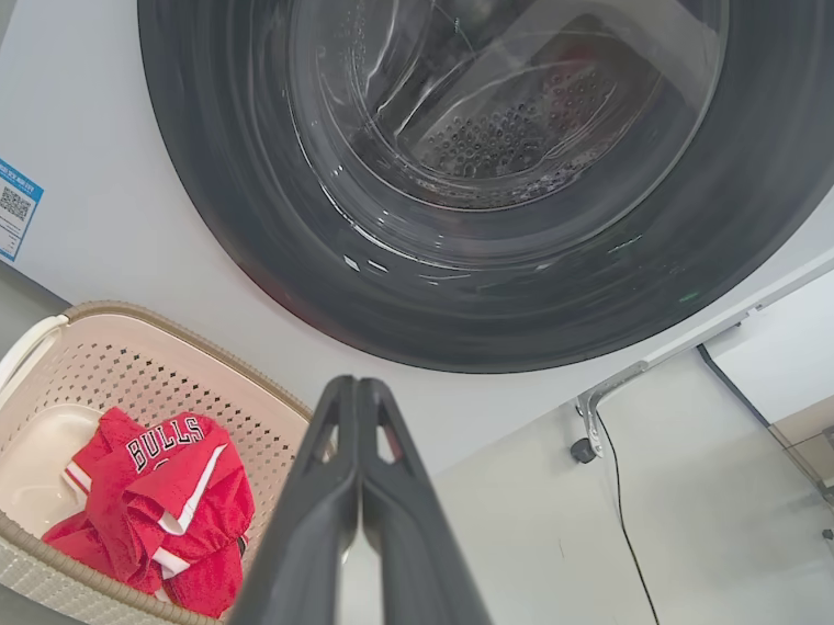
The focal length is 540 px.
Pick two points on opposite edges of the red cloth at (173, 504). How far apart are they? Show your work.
Real size ≈ 15.0 cm
Endpoints: (70, 464), (244, 531)
Apparent size = √((244 - 70)² + (531 - 464)²) = 186 px
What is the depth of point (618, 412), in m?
1.507
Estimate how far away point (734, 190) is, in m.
0.341
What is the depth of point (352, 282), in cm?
41.7
